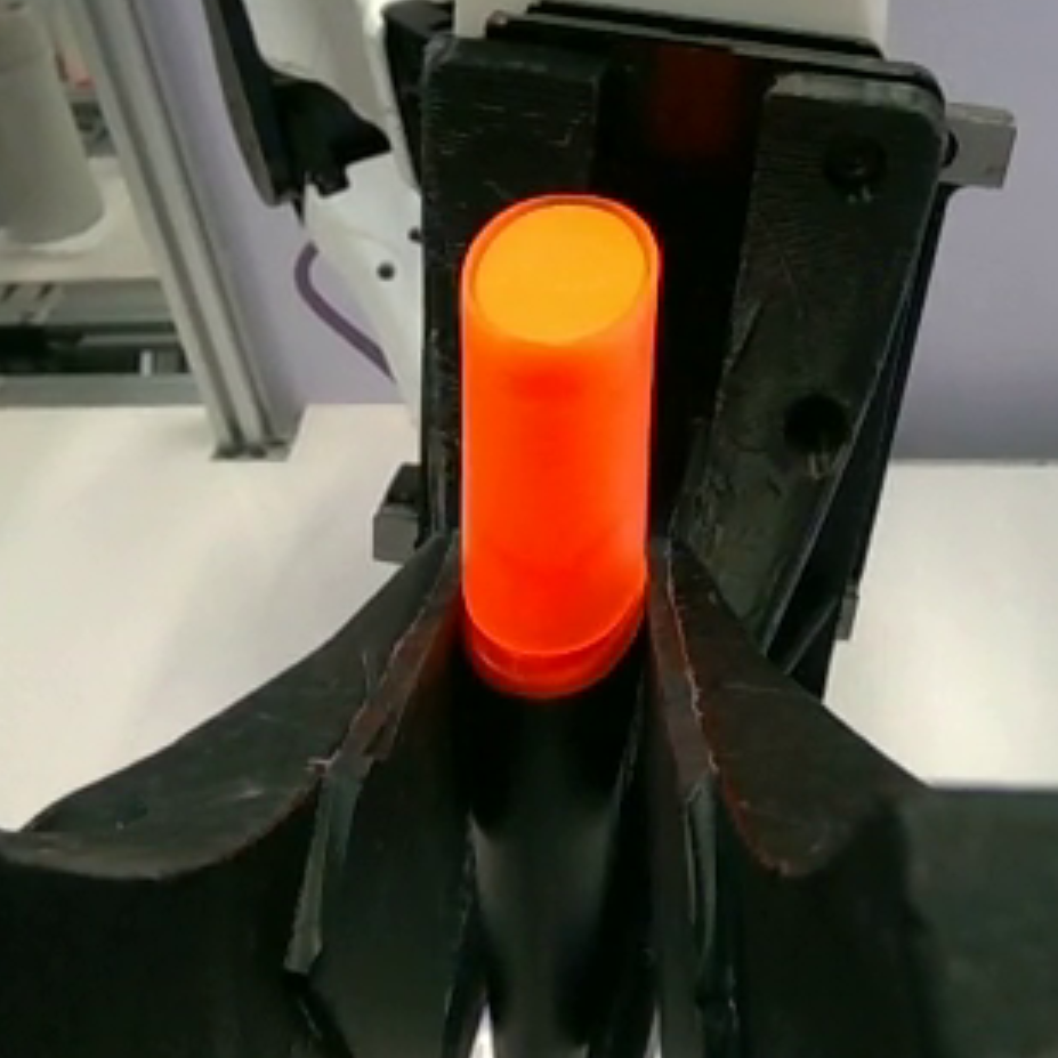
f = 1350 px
Prompt: Okay, and how long is the orange-capped highlighter? Answer in a sentence.
Response: The true length of the orange-capped highlighter, not its pixel size, is 0.043 metres.

Prompt: how wide the orange-capped highlighter is? Answer in a sentence.
Response: To fit around the orange-capped highlighter, the fingers should spread 0.015 metres.

Prompt: Checking: how far is the orange-capped highlighter from my camera right now? Answer in a sentence.
Response: In this image, the depth of the orange-capped highlighter is roughly 0.104 metres.

